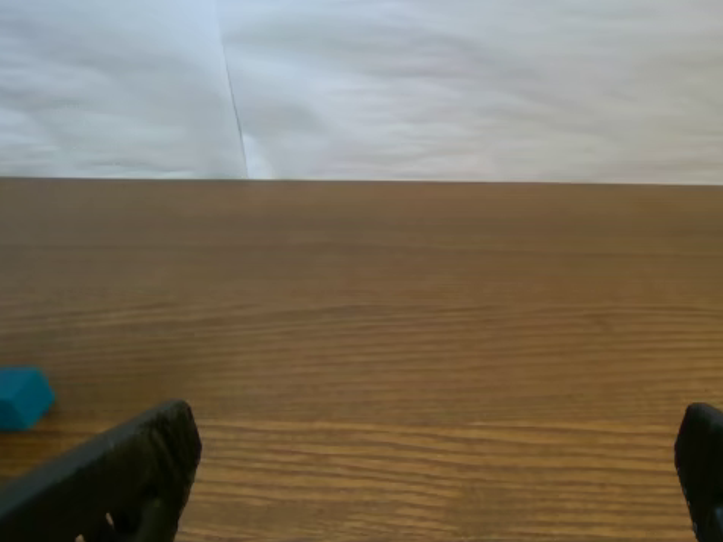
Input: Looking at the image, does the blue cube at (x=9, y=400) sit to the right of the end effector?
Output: no
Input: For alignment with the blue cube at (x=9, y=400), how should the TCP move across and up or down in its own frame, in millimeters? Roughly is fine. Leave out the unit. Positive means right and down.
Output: -255, 130
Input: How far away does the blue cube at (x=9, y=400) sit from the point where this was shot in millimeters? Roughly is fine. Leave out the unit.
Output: 293
